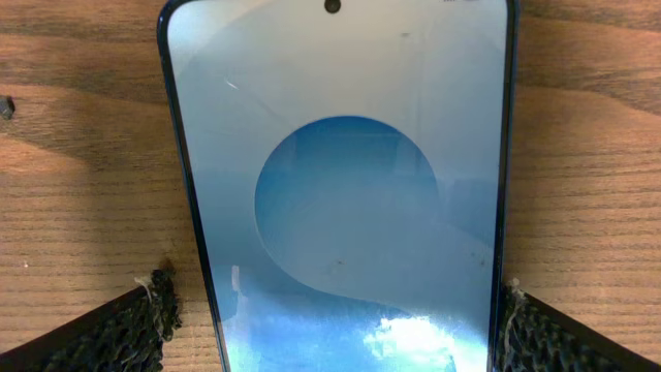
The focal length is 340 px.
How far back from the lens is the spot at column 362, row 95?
approximately 79 millimeters

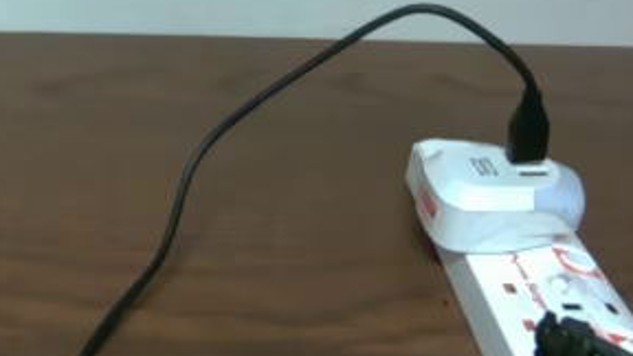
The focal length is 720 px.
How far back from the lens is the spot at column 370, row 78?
approximately 562 millimeters

